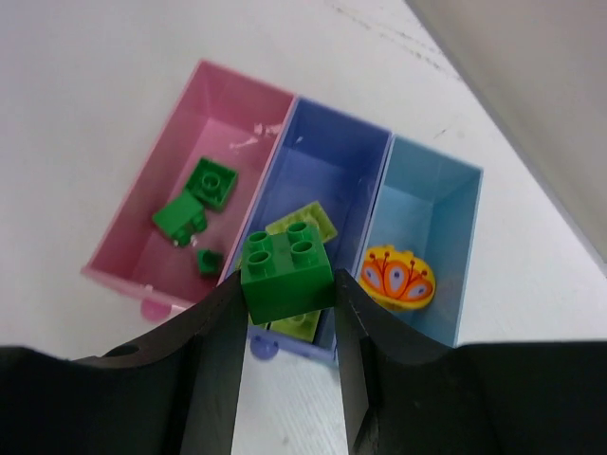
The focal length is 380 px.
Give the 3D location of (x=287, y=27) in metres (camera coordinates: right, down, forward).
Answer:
(-0.018, -0.210, 0.385)

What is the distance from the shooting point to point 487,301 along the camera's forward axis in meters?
0.325

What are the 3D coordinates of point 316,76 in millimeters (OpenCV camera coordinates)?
(11, -153, 371)

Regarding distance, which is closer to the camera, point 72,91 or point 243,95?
point 243,95

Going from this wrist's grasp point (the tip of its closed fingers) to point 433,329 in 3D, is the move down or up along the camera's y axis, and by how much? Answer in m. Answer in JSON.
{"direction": "down", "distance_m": 0.050}

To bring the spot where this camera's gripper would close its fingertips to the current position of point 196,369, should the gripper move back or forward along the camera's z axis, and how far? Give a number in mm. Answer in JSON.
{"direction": "back", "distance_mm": 75}

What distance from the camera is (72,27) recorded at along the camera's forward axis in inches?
13.26

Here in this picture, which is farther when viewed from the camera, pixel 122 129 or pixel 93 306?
pixel 122 129

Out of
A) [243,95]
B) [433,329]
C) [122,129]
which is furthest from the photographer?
[122,129]

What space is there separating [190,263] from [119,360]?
8.96 inches

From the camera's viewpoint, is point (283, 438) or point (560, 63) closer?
point (283, 438)

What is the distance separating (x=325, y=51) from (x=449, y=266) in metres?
0.252

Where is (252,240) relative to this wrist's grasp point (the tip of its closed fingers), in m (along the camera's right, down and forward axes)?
(-0.016, -0.015, 0.001)

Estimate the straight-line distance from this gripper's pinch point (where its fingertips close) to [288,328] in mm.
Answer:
124

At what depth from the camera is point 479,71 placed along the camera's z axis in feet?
1.395

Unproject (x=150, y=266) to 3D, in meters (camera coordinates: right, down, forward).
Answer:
(-0.115, 0.027, 0.278)

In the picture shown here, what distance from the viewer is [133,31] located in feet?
1.141

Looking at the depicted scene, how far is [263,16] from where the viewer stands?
15.09 inches

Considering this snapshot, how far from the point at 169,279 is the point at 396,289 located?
168 mm

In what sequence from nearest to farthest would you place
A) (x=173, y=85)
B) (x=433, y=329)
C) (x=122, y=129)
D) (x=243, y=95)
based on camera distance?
(x=433, y=329)
(x=243, y=95)
(x=122, y=129)
(x=173, y=85)

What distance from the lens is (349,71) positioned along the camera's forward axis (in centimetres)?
38.1

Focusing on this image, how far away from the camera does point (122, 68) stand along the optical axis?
1.092 feet

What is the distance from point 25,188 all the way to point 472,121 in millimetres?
412

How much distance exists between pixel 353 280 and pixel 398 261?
0.527 ft

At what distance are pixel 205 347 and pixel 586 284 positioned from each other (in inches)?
15.59

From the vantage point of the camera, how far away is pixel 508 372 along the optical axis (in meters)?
0.032

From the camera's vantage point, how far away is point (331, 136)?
0.298m
